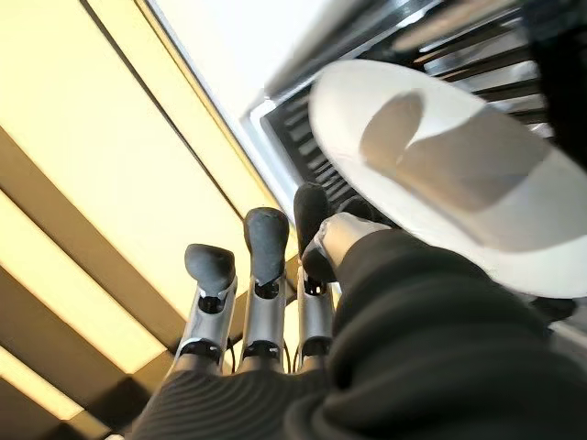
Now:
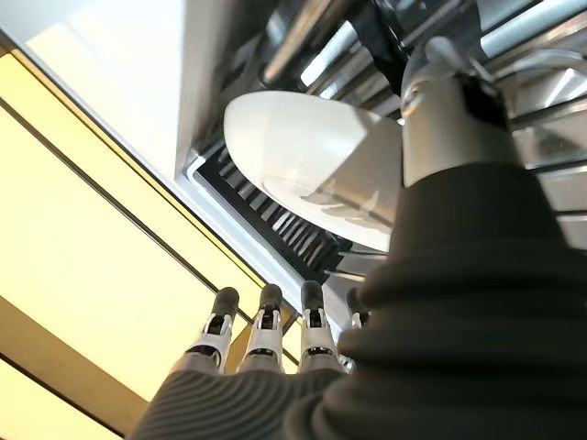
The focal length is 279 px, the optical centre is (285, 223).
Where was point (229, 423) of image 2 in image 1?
on the gripper
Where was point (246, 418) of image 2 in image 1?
on the gripper
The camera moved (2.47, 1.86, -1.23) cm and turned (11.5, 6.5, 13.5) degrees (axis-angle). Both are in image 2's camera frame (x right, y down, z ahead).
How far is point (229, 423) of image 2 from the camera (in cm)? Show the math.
Match in image 1: it moves with the camera, so can't triangulate
Depth by eye ≈ 6.2 cm
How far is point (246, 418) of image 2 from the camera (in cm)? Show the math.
Match in image 1: it moves with the camera, so can't triangulate
Depth by eye ≈ 6.3 cm
